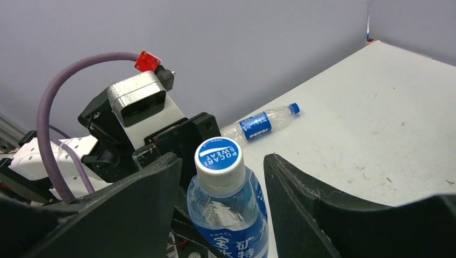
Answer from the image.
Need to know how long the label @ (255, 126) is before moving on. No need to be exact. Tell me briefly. 75 millimetres end to end.
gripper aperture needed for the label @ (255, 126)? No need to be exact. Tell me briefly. I'd estimate 53 millimetres.
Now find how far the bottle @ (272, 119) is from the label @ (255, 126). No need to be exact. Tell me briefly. Looks like 81 millimetres.
